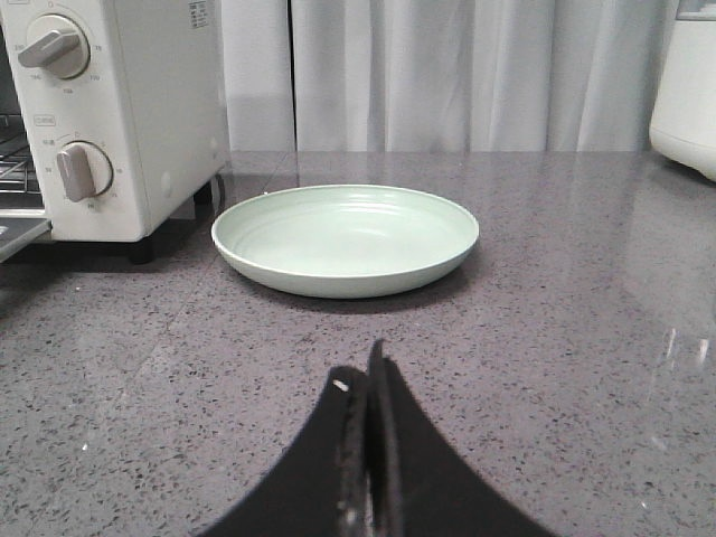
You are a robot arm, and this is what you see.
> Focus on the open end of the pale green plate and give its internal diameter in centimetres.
19
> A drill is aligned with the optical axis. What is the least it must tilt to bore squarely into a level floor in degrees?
65
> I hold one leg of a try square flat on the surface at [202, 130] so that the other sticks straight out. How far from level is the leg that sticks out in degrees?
1
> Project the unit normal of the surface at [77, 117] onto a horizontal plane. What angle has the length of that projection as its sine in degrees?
90
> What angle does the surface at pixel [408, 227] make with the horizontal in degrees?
14
